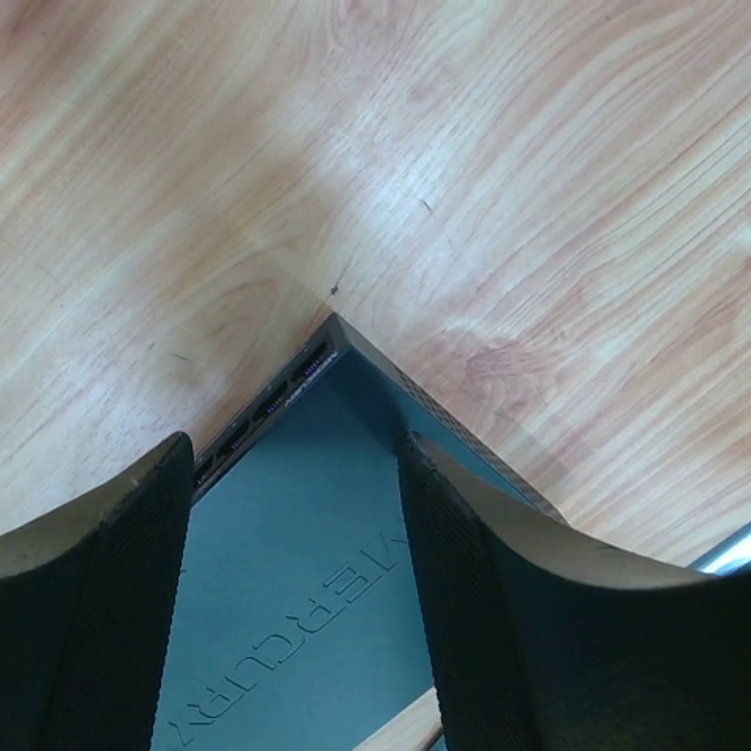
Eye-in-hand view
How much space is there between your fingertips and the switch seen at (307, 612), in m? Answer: 0.051 meters
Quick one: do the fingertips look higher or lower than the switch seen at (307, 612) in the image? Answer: higher
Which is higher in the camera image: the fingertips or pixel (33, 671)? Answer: the fingertips
